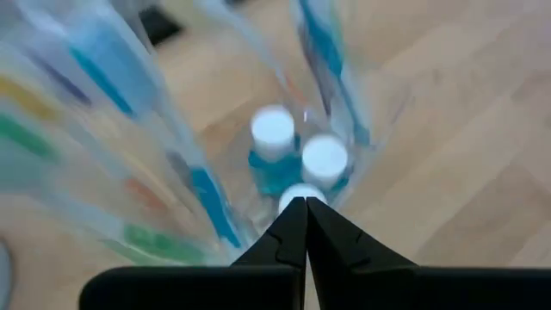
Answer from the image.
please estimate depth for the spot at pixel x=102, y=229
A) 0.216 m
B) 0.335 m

A

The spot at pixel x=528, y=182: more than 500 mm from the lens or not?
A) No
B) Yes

A

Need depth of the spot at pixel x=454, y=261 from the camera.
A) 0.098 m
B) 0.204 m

B

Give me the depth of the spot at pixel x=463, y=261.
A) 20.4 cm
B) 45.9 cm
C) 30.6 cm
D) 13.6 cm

A

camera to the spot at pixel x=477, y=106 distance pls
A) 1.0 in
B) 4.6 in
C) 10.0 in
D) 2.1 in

C

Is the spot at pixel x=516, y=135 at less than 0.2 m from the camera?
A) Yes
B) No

B

